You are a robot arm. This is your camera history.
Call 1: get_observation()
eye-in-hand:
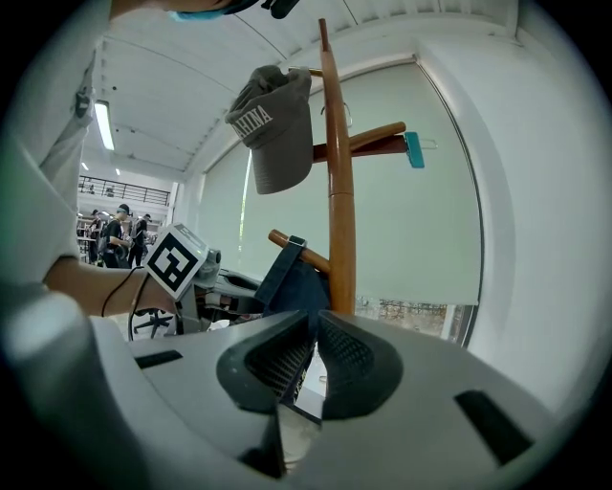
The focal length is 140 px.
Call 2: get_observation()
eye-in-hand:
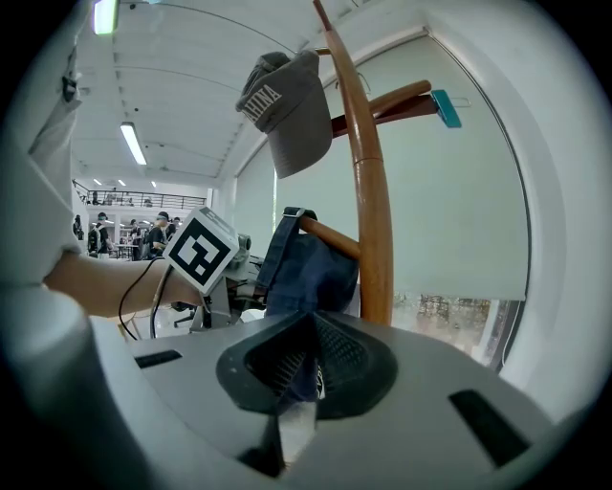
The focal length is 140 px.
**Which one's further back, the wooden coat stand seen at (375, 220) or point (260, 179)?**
Point (260, 179)

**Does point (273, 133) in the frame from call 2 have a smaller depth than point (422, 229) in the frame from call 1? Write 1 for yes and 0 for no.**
1

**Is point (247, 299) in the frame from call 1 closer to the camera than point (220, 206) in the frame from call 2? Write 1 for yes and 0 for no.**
1

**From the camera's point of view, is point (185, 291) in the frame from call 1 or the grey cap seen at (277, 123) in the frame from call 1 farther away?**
The grey cap seen at (277, 123) in the frame from call 1

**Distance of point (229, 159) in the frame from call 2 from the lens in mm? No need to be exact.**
2519 millimeters

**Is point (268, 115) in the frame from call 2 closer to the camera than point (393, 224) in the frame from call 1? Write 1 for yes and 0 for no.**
1

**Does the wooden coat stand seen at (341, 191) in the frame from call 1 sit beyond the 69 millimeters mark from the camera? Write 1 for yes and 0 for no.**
1

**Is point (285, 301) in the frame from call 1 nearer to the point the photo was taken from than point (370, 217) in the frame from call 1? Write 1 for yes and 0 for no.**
1

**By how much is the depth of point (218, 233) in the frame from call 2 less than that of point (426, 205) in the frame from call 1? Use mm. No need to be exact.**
452 millimeters

